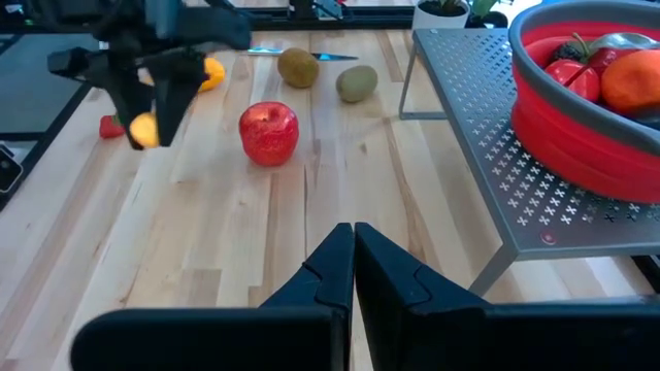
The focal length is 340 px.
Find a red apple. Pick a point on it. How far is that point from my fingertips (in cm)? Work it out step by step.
Where the fingertips would meet: pixel (360, 241), depth ≈ 10.9 cm
Red apple: pixel (269, 120), depth ≈ 40.6 cm
Forward = object depth − fingertip depth = 40.6 − 10.9 = 29.7 cm
Right of the fingertips ≈ -8.1 cm
Down from the fingertips ≈ -9.6 cm
Straight-line distance = √(forward² + right² + down²) = √(29.7² + (-8.1)² + (-9.6)²) = 32.2 cm
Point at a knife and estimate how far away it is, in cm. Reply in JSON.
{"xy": [269, 52], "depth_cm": 64.3}
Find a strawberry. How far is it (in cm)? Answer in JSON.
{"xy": [110, 129], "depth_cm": 47.5}
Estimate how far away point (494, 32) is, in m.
0.415
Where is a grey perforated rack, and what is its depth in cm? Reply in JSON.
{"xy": [558, 222], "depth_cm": 23.1}
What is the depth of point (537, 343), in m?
0.035
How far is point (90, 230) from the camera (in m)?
0.379
